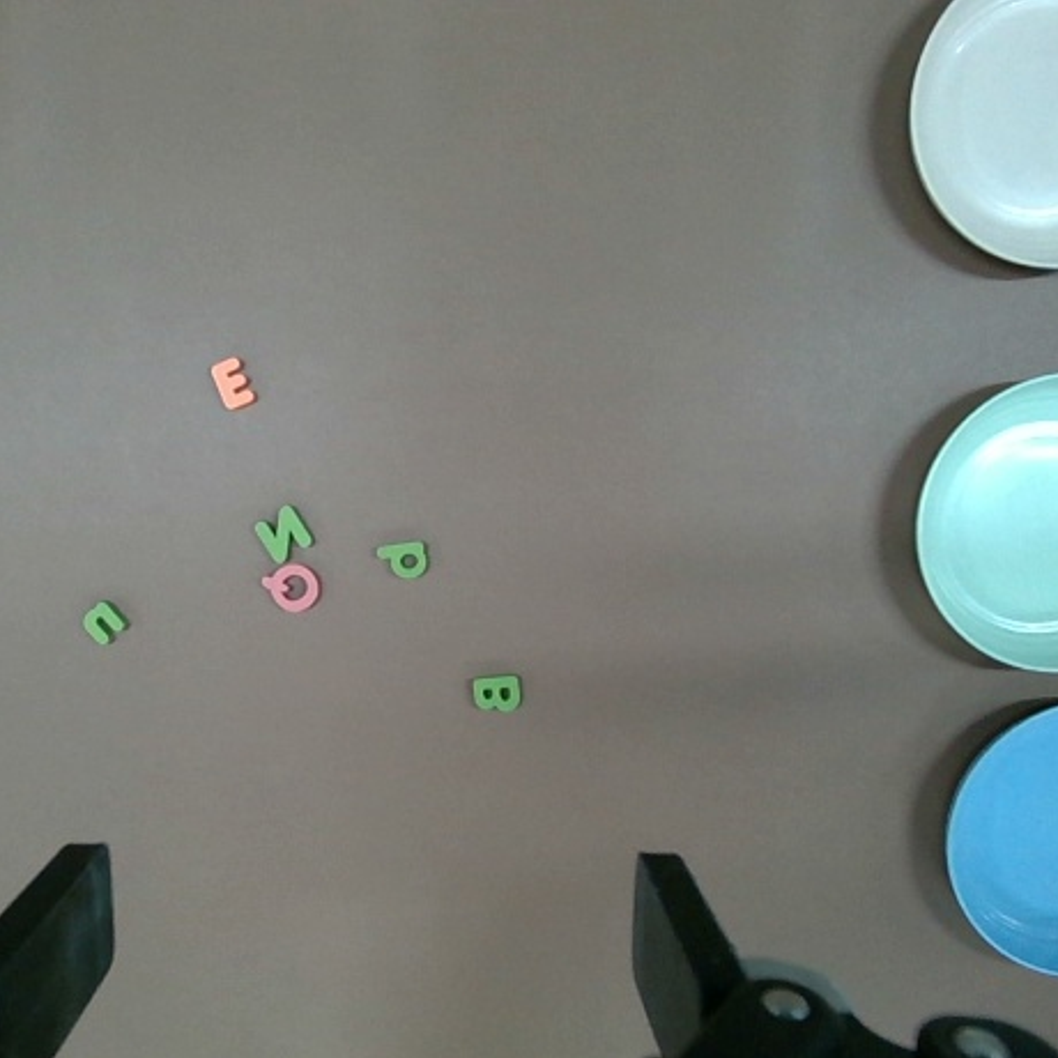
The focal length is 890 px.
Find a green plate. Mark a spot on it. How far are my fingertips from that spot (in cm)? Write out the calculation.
Where the fingertips would meet: at (374, 896), depth: about 16.4 cm
Green plate: at (1038, 504), depth: about 59.9 cm
Forward = object depth - fingertip depth = 59.9 - 16.4 = 43.5 cm
Right of the fingertips: about 42.2 cm
Down from the fingertips: about -9.9 cm
Distance = sqrt(forward^2 + right^2 + down^2) = sqrt(43.5^2 + 42.2^2 + (-9.9)^2) = 61.4 cm
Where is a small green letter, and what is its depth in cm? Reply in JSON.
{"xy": [497, 693], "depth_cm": 61.9}
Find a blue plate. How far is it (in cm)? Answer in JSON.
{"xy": [1054, 815], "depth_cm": 61.8}
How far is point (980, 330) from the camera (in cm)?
59.3
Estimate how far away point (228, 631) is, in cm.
62.2
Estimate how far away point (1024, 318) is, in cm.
59.2
